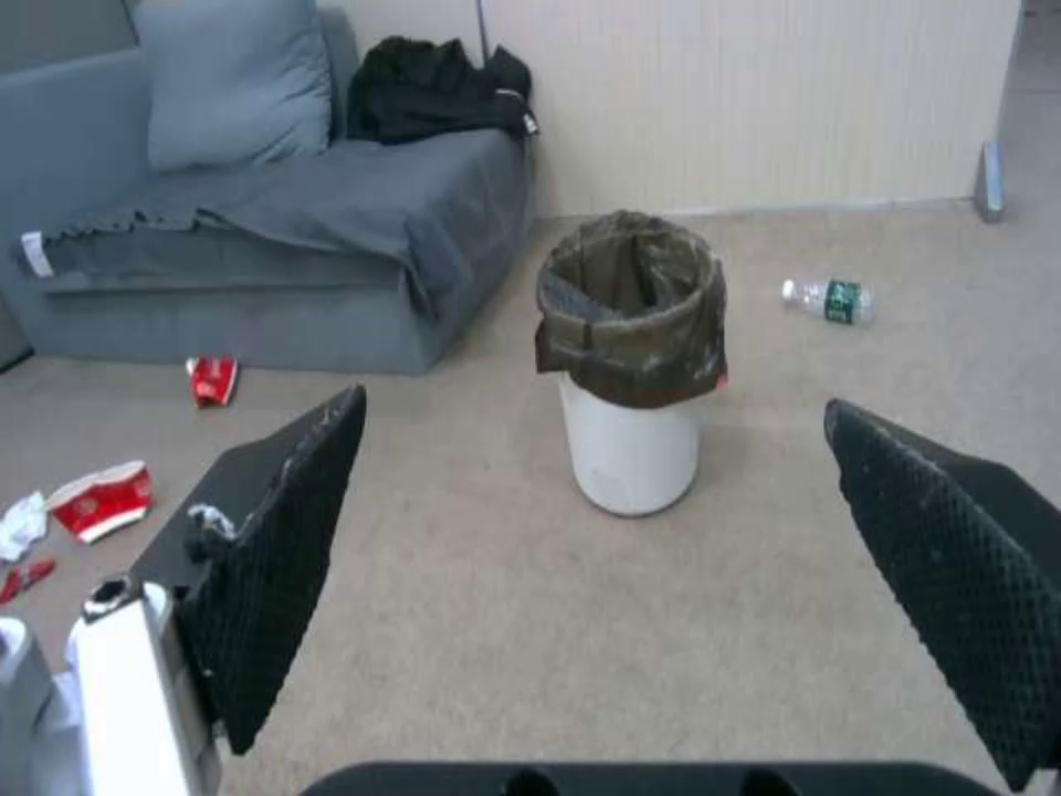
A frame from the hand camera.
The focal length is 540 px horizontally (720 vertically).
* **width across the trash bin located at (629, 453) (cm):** 24.7
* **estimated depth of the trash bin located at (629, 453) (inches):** 29.5
